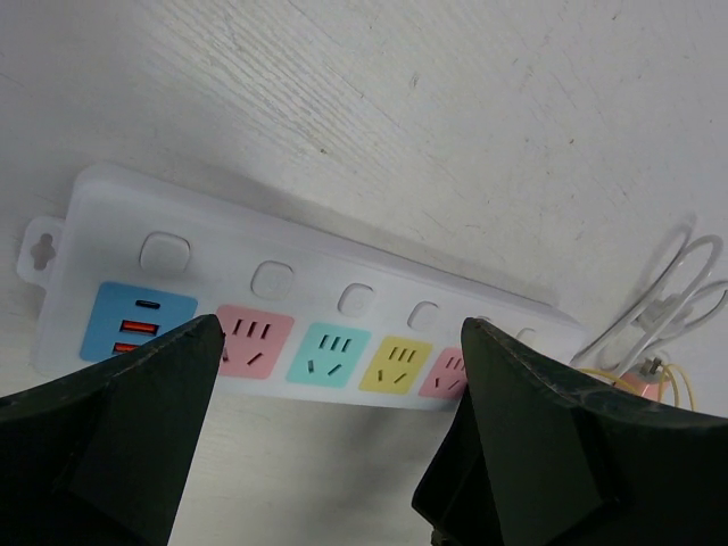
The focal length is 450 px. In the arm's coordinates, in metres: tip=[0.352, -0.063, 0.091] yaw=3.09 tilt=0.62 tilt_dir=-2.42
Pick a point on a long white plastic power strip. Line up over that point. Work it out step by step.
Long white plastic power strip: at (229, 241)
Going straight down, the gripper lands at: (294, 274)
Error right in the image ≈ -0.024 m
Error up in the image ≈ 0.018 m
Image right, in the arm's axes = (cos(yaw), sin(yaw)) = (cos(3.09), sin(3.09)) = (-0.999, 0.052)
Image up, in the arm's axes = (-sin(yaw), cos(yaw)) = (-0.052, -0.999)
Move = error right * image right + error up * image up = -0.024 * (-0.999, 0.052) + 0.018 * (-0.052, -0.999) = (0.023, -0.019) m
Target = tip + move = (0.352, -0.063) + (0.023, -0.019) = (0.375, -0.082) m
Length of the move = sqrt(0.023^2 + (-0.019)^2) = 0.030 m
Lined up before the move (within 0.02 m)? 0.030 >= 0.02, so no
